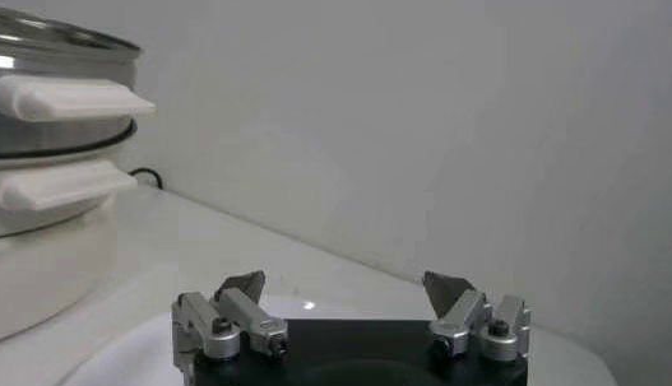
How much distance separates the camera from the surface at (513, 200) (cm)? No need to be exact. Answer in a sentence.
The camera is separated from the surface at (513, 200) by 48 centimetres.
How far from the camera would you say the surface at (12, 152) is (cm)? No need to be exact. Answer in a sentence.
The camera is separated from the surface at (12, 152) by 25 centimetres.
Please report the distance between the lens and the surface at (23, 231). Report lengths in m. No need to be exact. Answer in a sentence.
From the lens, the surface at (23, 231) is about 0.28 metres away.
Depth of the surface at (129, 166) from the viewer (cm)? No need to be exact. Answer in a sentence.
The surface at (129, 166) lies at roughly 64 centimetres from the camera.
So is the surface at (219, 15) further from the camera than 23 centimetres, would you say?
yes
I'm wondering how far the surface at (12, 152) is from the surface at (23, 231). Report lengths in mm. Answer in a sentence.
Measured point to point, the surface at (23, 231) and the surface at (12, 152) are 61 millimetres apart.
